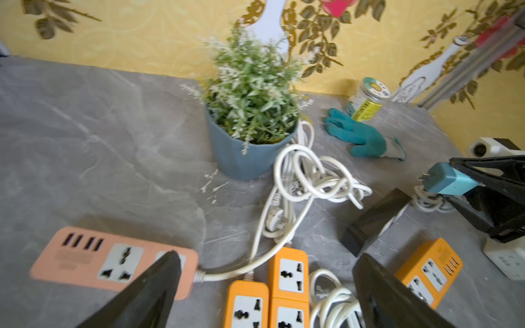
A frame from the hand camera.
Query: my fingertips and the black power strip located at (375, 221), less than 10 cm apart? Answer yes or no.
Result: no
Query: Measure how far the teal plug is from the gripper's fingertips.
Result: 27.6 cm
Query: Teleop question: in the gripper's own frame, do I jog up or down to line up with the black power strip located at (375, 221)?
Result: down
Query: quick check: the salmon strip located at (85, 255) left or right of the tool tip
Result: left
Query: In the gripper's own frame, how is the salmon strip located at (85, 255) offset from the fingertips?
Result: 19.6 cm to the left, 9.1 cm down, 7.2 cm forward
